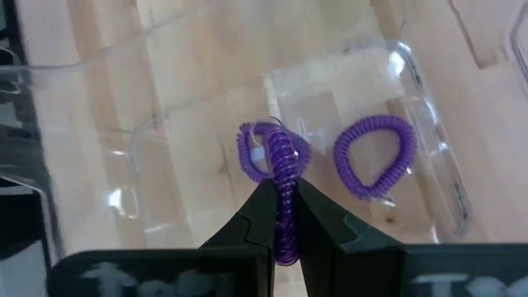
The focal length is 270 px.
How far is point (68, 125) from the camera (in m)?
0.26
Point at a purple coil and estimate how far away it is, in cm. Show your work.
Location: (385, 122)
Endpoints: (345, 185), (403, 120)
Size in the image = sqrt((403 - 345)^2 + (185 - 120)^2) = 87 px
Real size: about 5.6 cm
Depth = focal length * real size / size in the image = 270 * 5.6 / 87 = 17.4 cm
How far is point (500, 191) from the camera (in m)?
0.16
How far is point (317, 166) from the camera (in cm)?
18.7
